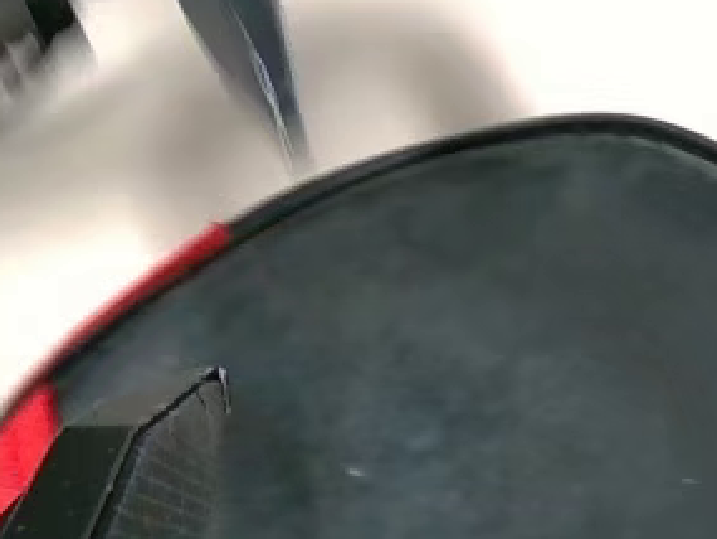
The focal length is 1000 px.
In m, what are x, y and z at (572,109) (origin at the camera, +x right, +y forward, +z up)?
(0.054, 0.250, 0.040)

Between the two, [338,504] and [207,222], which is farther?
[207,222]

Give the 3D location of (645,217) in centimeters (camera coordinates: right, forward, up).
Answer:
(5.9, 20.3, 1.1)

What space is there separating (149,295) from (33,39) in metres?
0.06

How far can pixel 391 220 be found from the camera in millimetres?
223

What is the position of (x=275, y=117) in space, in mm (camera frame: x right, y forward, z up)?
(-13, 157, 24)

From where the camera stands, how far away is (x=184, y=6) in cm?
17.3

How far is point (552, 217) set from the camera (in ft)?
0.69

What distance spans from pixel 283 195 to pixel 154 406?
0.15 m

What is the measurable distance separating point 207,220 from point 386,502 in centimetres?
10.2

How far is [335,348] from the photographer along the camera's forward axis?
0.675 ft

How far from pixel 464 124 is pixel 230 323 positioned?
0.08m

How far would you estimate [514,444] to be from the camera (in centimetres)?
18.0

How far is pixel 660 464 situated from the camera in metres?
0.17

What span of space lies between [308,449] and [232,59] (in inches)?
2.96

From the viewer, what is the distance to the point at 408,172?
231mm

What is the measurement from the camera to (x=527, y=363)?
0.625ft

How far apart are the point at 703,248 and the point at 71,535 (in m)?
0.15

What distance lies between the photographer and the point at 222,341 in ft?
0.71
